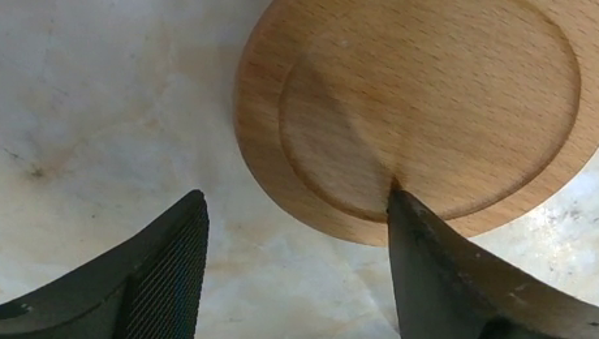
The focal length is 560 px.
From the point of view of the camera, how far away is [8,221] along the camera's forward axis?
0.163 meters

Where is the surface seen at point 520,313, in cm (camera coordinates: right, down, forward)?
(2.8, 1.8, 7.4)

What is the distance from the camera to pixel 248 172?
0.152 meters

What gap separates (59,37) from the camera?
0.124 metres

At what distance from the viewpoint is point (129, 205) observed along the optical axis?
159mm

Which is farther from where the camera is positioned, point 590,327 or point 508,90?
point 508,90

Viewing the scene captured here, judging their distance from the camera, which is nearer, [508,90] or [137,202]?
[508,90]

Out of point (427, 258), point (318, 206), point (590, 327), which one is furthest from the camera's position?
point (318, 206)

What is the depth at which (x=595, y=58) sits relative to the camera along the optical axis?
0.123m

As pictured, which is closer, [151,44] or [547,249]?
[151,44]

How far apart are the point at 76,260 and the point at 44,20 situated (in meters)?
0.082

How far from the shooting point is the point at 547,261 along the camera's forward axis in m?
0.177

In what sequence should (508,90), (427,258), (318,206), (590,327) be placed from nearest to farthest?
(590,327) → (427,258) → (508,90) → (318,206)

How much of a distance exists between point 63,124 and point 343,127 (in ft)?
0.230

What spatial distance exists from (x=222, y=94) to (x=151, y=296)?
58mm

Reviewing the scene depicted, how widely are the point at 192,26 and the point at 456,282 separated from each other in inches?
3.02

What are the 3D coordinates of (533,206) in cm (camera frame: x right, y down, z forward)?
(6.4, 1.0, 15.5)

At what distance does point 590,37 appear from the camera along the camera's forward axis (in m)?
0.120

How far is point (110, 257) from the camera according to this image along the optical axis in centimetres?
9.9

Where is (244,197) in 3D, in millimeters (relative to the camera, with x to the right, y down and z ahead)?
(-15, 8, 158)

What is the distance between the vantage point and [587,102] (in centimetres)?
13.1

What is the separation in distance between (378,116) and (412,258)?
35 mm

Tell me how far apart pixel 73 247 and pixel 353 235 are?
84mm
